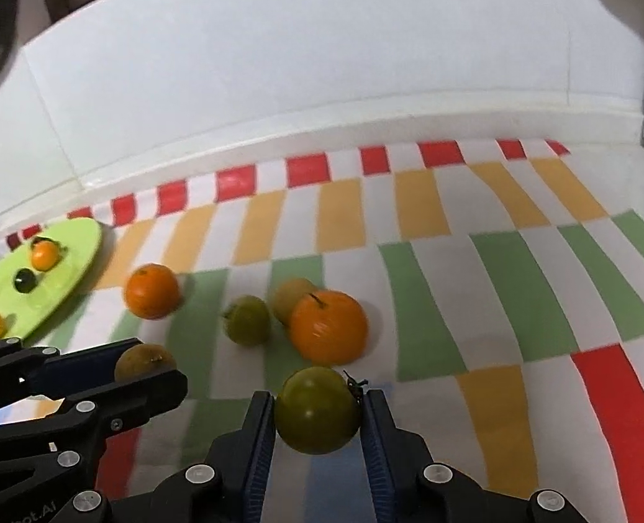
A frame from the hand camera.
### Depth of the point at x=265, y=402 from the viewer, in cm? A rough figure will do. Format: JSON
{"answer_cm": 11}

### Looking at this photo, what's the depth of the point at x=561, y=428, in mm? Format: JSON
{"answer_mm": 144}

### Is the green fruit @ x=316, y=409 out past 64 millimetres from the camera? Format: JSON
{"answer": true}

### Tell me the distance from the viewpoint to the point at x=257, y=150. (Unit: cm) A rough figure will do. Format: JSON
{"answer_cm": 38}

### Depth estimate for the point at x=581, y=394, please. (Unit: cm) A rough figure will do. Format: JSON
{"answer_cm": 15}

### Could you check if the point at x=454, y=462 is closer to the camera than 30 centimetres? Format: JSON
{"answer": true}

